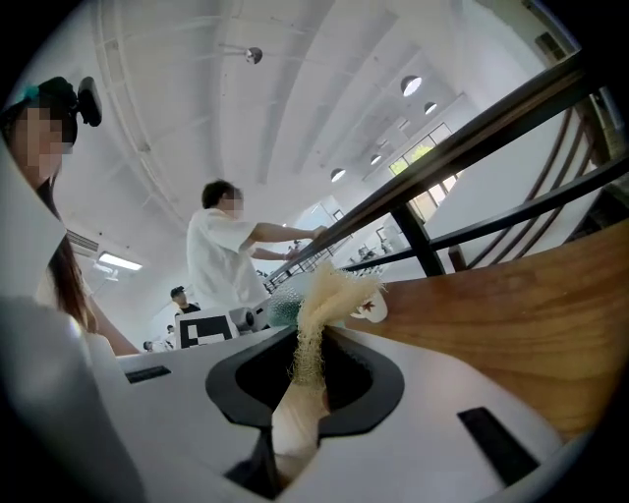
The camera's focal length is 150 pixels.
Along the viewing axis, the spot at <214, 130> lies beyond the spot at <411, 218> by 1.56 m.
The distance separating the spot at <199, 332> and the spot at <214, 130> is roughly 3.35 m.
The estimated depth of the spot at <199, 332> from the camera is 0.11 m.
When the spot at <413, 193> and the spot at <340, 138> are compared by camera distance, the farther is the spot at <340, 138>.
